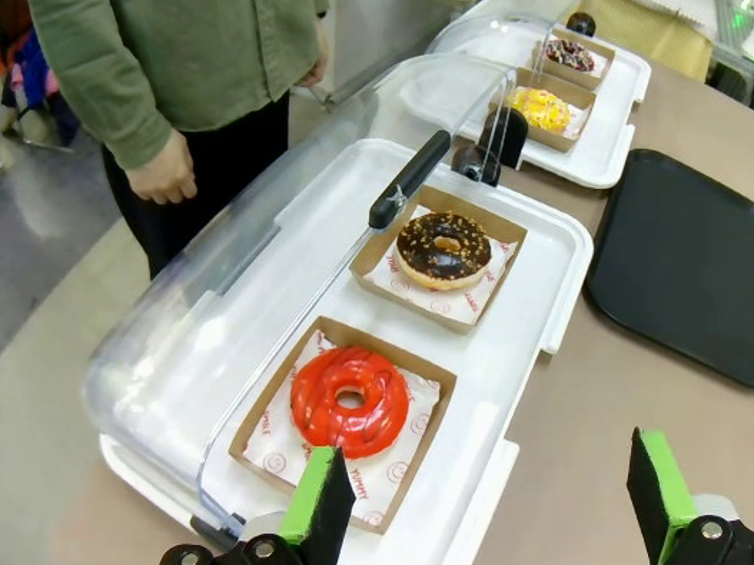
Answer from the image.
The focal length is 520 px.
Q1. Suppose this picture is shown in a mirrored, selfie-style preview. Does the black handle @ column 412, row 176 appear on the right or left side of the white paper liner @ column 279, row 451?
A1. Left

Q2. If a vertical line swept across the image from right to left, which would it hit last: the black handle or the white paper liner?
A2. The white paper liner

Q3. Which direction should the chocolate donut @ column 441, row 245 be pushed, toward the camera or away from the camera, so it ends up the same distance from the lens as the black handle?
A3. Toward the camera

